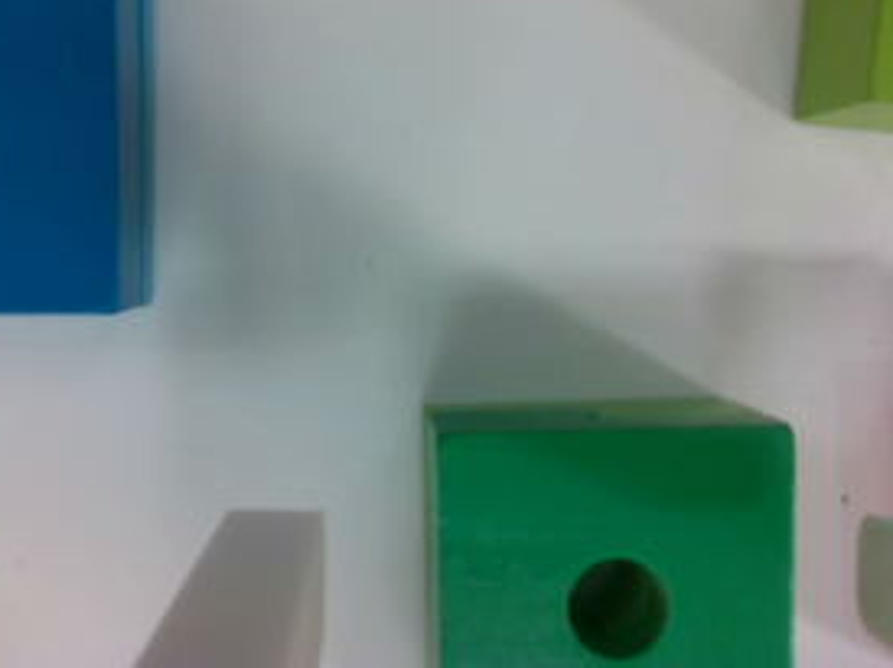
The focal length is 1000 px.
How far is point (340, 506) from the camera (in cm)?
19.6
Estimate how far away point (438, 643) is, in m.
0.166
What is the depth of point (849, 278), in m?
0.197
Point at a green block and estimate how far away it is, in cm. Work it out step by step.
Position in the image: (607, 536)
Edge pixels: (428, 532), (793, 532)
Span in pixels = 793 - 428 = 365 px
True span ≈ 6.0 cm
Depth = focal length · true span / span in pixels = 1000 · 6.0 / 365 = 16.4 cm
